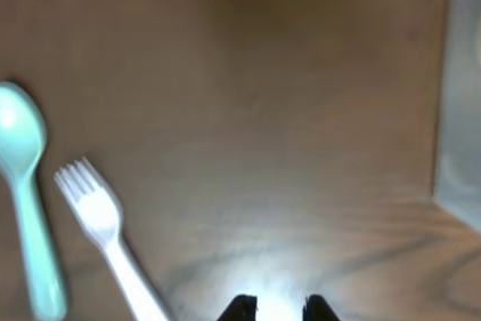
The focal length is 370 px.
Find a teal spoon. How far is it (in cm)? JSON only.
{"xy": [15, 135], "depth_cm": 23.1}
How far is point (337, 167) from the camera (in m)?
0.261
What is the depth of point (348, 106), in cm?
25.4
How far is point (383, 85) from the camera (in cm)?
25.3
